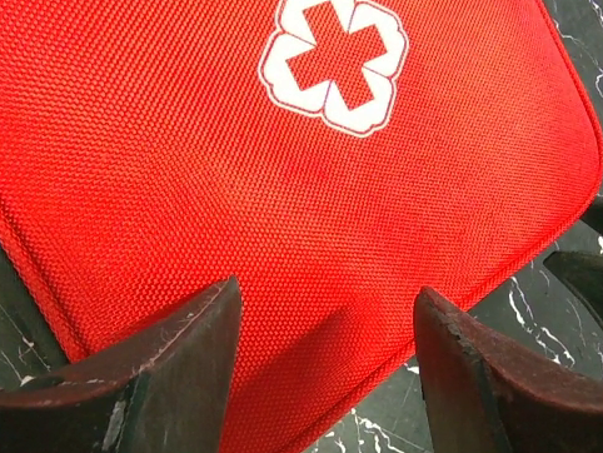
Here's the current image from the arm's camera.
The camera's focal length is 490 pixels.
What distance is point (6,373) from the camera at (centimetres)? 21.1 centimetres.
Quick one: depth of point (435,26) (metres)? 0.199 metres.
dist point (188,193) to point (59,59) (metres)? 0.050 metres.
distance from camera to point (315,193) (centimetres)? 16.9 centimetres.
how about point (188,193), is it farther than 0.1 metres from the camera Yes.
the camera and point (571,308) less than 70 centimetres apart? Yes.
